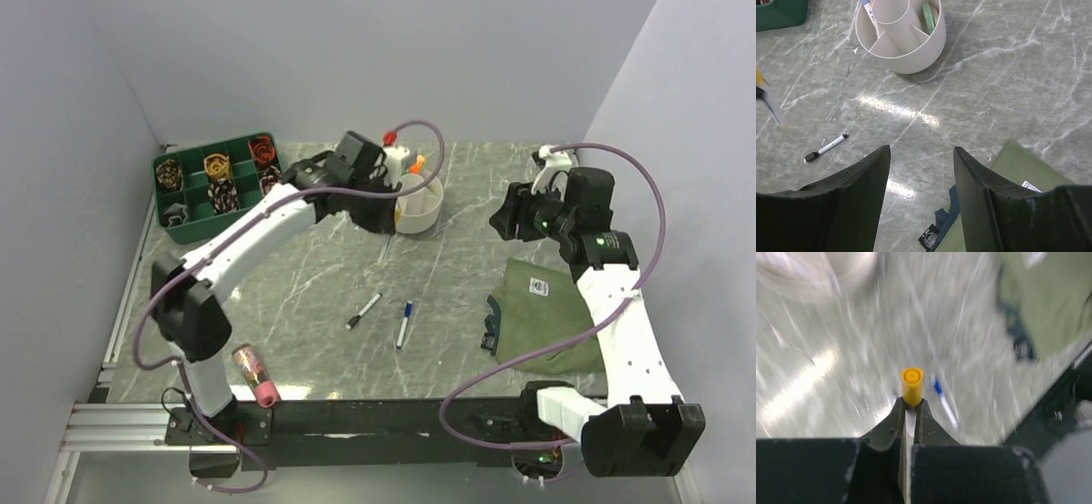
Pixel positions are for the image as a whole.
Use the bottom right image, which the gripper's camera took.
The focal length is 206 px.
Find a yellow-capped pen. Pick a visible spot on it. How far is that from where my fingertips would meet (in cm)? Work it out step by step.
Where the fingertips would meet: pixel (915, 403), depth ≈ 14.9 cm
Yellow-capped pen: pixel (912, 385), depth ≈ 11.1 cm
Ahead = object depth - fingertip depth = 11.1 - 14.9 = -3.8 cm
Right of the fingertips ≈ 0.0 cm
Down from the fingertips ≈ -1.5 cm
Total distance = √(ahead² + right² + down²) = √((-3.8)² + 0.0² + (-1.5)²) = 4.1 cm
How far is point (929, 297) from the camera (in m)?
0.342
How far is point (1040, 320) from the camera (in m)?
0.387
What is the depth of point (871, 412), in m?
0.346
